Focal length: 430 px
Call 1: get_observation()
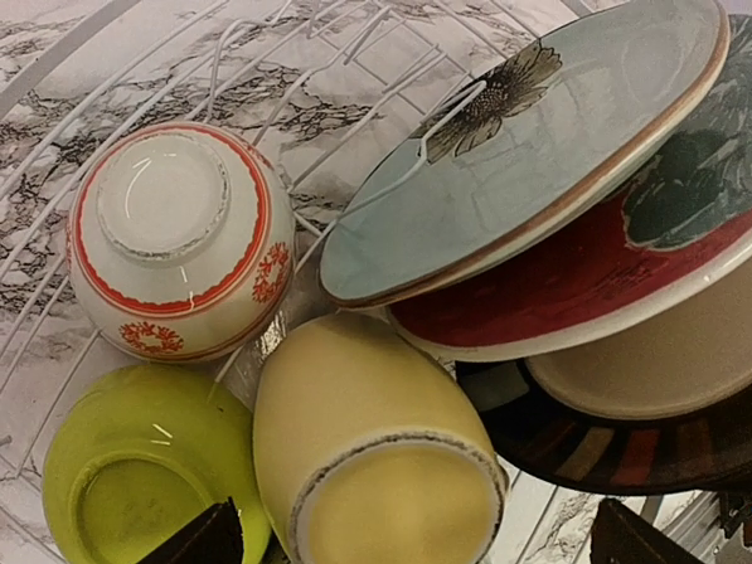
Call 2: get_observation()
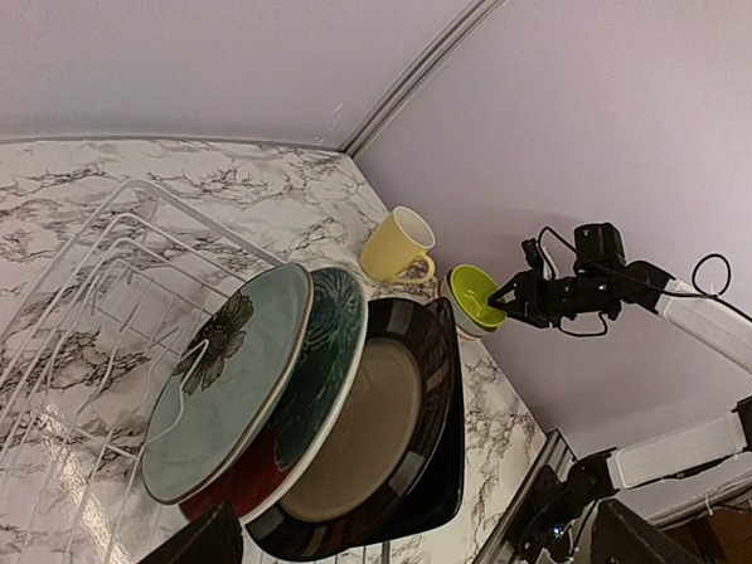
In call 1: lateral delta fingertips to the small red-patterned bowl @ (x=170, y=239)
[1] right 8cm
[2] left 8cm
2
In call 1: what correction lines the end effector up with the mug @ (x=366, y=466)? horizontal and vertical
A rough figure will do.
left 1cm, then up 2cm
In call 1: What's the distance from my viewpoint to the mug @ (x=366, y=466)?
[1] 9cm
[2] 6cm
1
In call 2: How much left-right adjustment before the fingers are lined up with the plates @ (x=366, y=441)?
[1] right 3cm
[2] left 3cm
2
